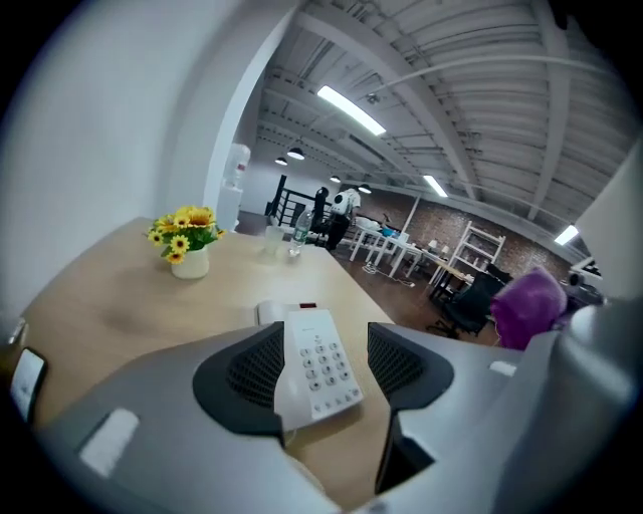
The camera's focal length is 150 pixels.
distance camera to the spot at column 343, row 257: 349.1 cm
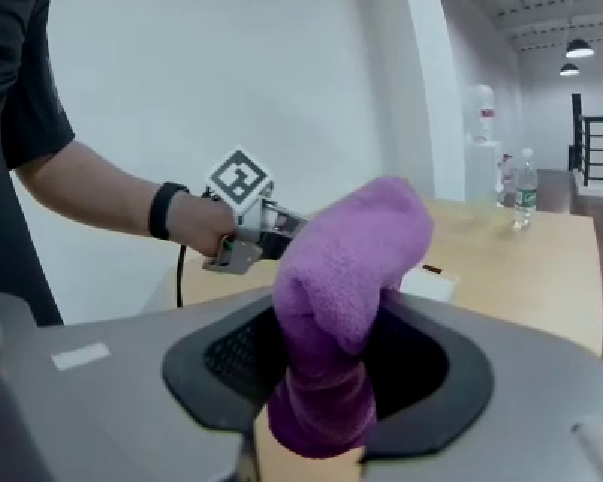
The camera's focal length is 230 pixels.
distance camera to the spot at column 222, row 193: 26.4 cm
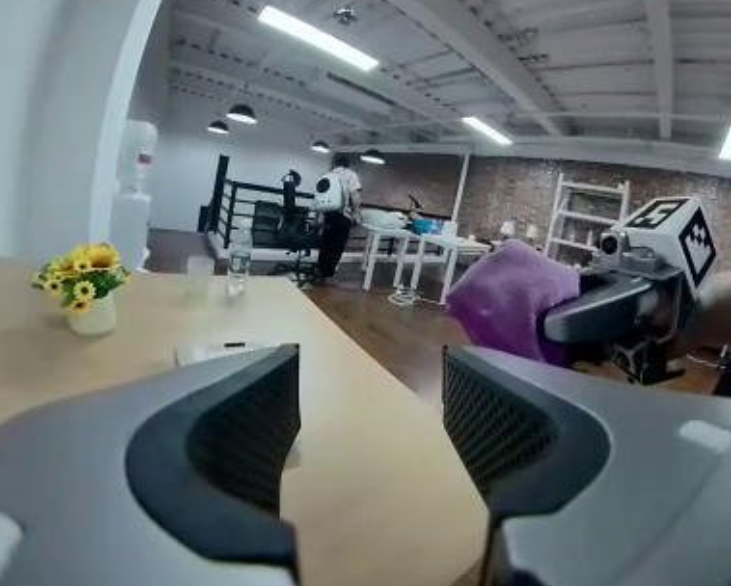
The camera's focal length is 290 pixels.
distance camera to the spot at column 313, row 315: 88.6 cm
